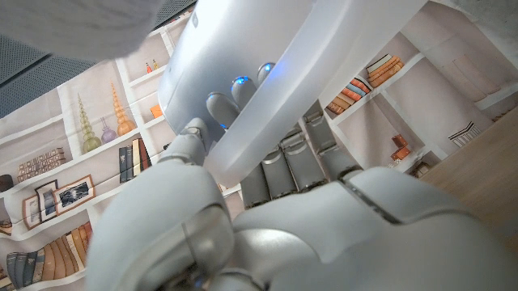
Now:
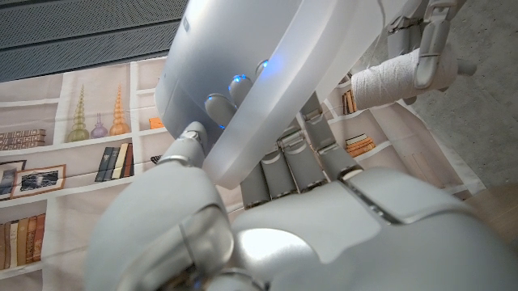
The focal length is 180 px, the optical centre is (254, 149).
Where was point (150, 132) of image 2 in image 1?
[155, 122]
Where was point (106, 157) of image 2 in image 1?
[122, 157]
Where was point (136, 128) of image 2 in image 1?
[140, 121]
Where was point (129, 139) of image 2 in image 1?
[138, 134]
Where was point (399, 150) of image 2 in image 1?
[434, 61]
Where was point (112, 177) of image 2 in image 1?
[134, 175]
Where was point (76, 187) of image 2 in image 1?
[106, 192]
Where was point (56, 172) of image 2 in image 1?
[85, 183]
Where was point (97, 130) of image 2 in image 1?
[106, 134]
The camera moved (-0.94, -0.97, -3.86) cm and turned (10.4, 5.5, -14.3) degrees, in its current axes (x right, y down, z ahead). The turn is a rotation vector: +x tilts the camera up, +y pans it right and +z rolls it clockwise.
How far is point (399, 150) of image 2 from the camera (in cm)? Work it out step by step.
Same point in image 1: (434, 61)
Lens distortion: small, but non-square pixels can throw off triangulation
Estimated depth ≈ 66.2 cm
